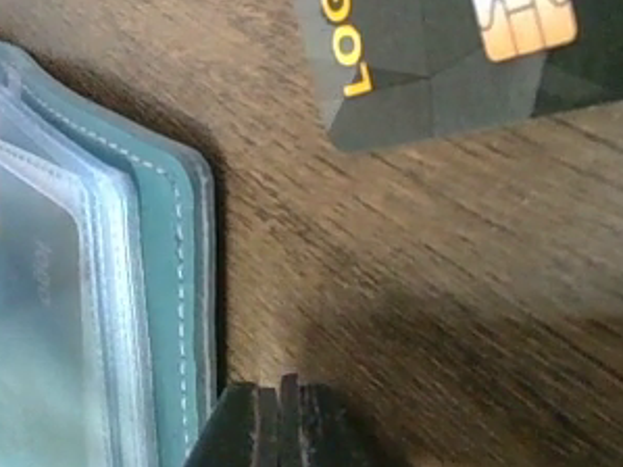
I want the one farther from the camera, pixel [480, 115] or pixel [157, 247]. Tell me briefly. Pixel [157, 247] lies farther out.
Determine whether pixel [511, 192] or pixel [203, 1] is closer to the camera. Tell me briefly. Closer: pixel [511, 192]
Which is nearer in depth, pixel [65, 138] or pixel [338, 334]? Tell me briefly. Pixel [338, 334], it seems.
